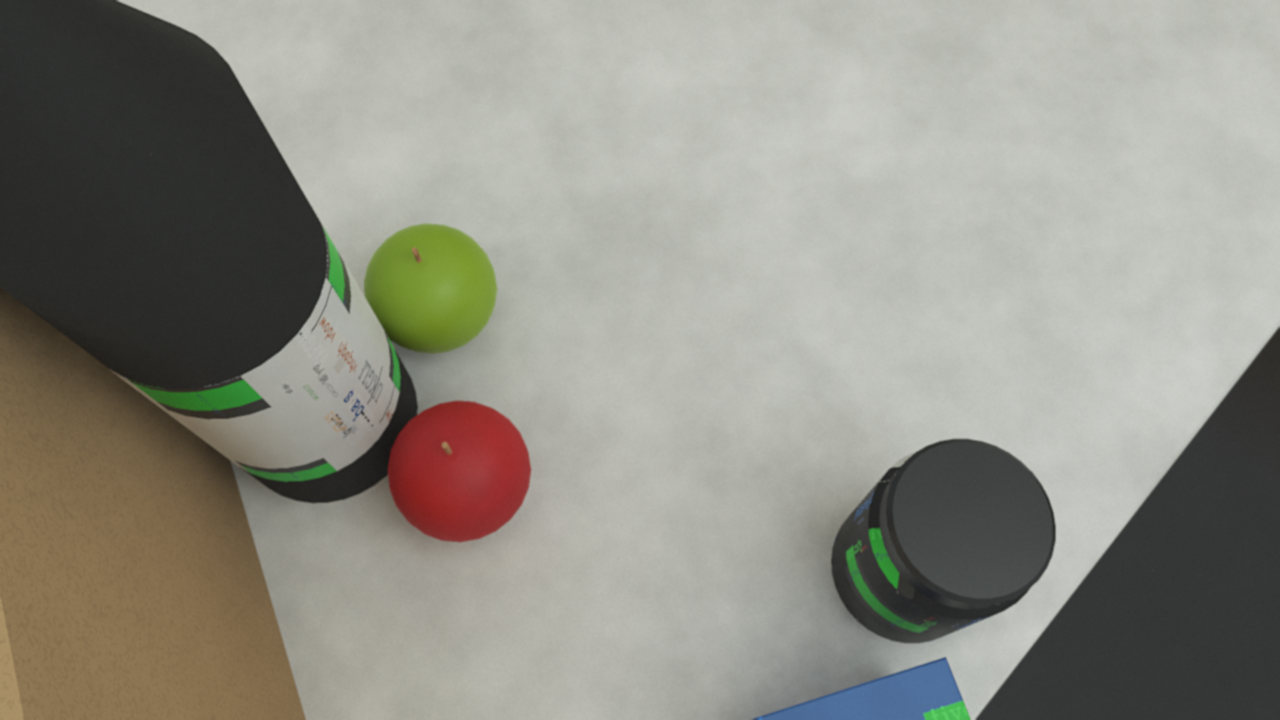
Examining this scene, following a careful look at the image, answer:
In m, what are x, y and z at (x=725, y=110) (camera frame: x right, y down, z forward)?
(0.048, -0.140, 0.558)

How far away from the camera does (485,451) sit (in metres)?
0.425

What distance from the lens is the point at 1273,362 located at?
1.348 metres

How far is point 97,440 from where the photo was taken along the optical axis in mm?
333

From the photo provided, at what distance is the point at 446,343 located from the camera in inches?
18.49

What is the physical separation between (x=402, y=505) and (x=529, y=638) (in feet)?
0.277

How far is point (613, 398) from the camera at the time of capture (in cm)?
49.3

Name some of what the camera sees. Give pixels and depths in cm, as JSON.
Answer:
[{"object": "jar", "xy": [943, 542], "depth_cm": 36.1}]

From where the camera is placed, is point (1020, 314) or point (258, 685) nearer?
point (258, 685)

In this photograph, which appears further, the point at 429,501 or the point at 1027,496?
the point at 429,501

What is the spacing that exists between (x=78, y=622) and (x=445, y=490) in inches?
6.46

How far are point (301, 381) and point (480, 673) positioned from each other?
0.543ft

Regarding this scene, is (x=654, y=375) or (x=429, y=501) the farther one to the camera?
(x=654, y=375)

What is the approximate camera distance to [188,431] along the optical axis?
0.434 metres

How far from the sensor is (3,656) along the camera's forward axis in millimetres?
234

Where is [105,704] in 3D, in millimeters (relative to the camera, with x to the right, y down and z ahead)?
(-145, 93, 269)

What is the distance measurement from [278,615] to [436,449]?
0.115m

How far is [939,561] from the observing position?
0.358 metres
